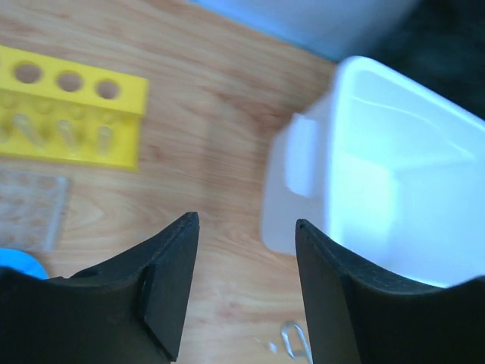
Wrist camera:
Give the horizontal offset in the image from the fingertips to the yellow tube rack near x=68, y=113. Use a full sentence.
I need to move sideways to line up with the yellow tube rack, and the move is 203 mm left.
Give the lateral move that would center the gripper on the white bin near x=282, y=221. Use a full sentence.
Relative to the jaws, the side-to-side position of the white bin is 41 mm right.
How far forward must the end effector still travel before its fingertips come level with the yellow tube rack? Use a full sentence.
The axial distance from the jaws to the yellow tube rack is 186 mm.
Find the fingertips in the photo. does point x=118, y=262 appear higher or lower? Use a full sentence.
Point x=118, y=262 is lower in the photo.
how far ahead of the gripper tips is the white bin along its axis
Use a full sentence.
To be level with the white bin, the gripper must still advance 118 mm.
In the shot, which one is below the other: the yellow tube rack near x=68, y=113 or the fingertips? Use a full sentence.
In the shot, the fingertips are below the yellow tube rack near x=68, y=113.
